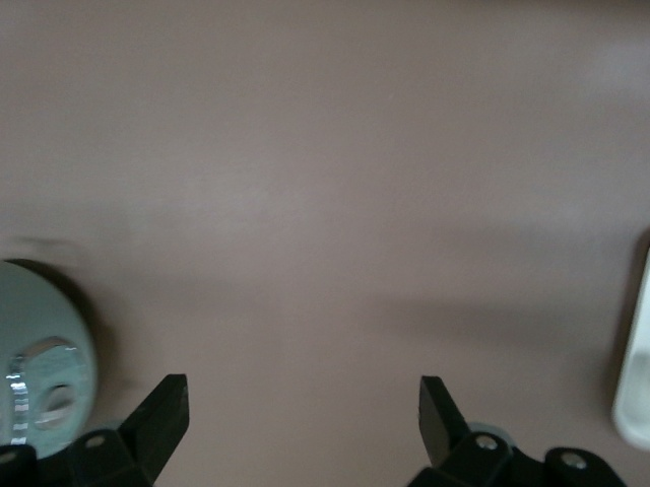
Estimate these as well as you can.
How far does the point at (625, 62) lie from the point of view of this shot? 37.2 cm
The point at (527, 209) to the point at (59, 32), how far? 54.4 cm
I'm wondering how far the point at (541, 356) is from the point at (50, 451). 50.2 cm
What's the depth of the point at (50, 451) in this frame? 38.7 cm
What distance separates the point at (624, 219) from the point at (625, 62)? 15.0 cm
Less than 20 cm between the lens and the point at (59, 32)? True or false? False
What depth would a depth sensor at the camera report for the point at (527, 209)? 39.2 cm
